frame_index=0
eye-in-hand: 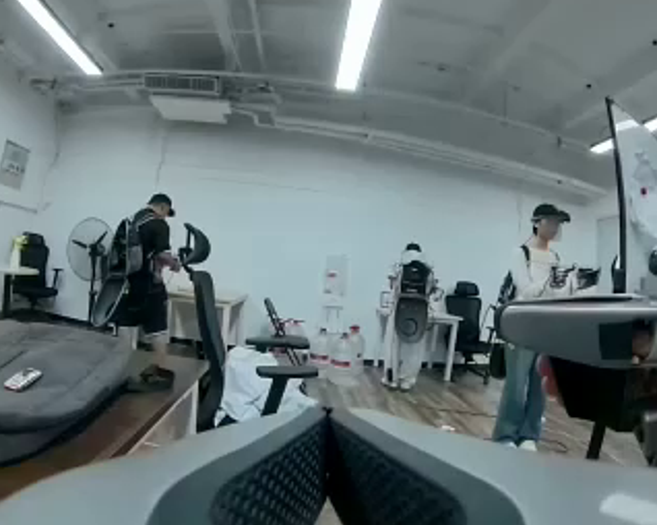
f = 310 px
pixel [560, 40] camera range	2.2 m
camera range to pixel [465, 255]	3.9 m
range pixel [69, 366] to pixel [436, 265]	3.8 m
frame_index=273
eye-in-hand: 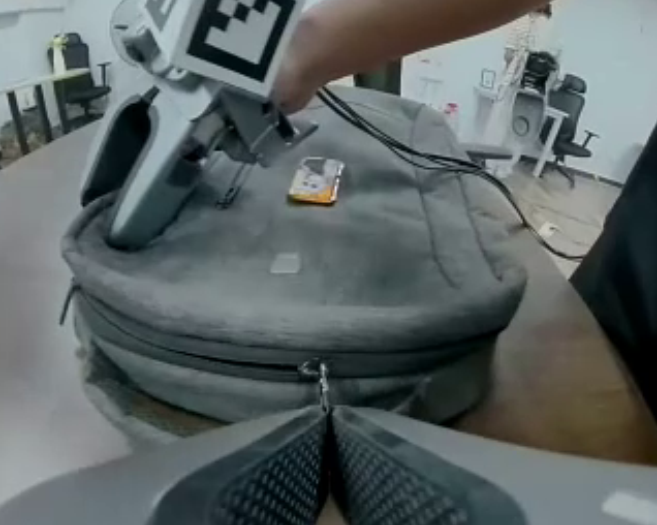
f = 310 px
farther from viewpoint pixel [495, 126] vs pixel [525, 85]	pixel [495, 126]
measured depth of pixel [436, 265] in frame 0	3.8 m
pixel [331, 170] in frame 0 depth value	3.8 m
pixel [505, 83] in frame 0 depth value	3.0 m
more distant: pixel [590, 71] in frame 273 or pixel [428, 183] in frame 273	pixel [590, 71] in frame 273
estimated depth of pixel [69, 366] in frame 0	0.5 m
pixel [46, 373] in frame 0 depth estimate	0.4 m
